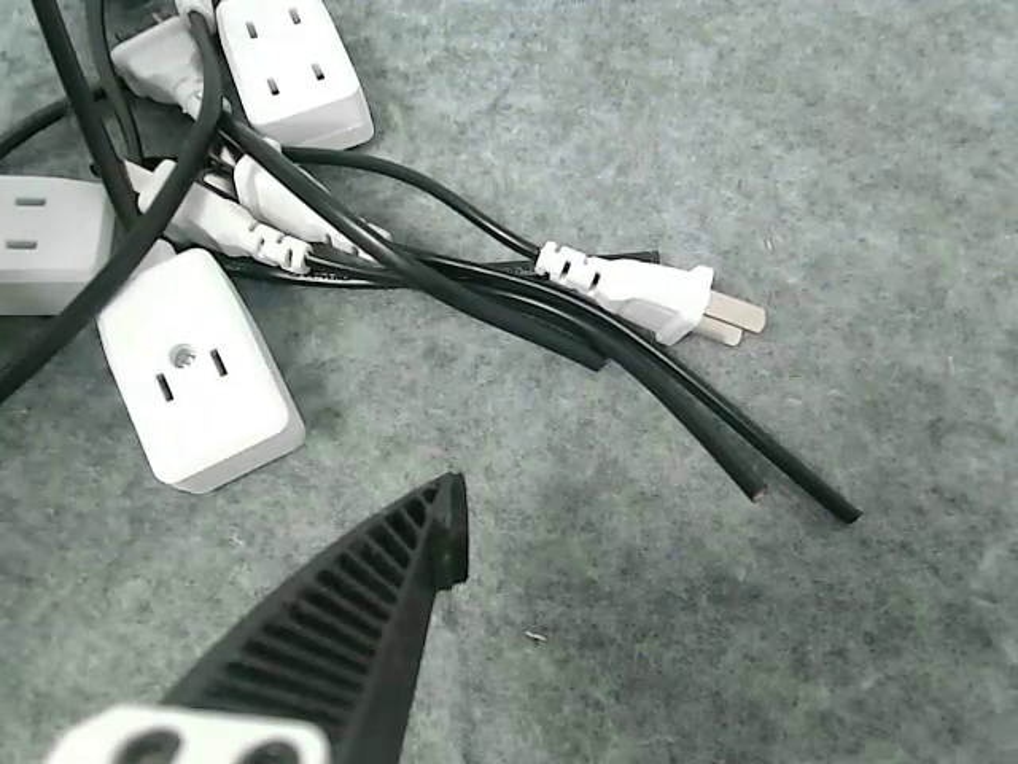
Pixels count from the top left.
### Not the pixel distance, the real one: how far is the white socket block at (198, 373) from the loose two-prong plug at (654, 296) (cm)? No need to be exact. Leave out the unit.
10

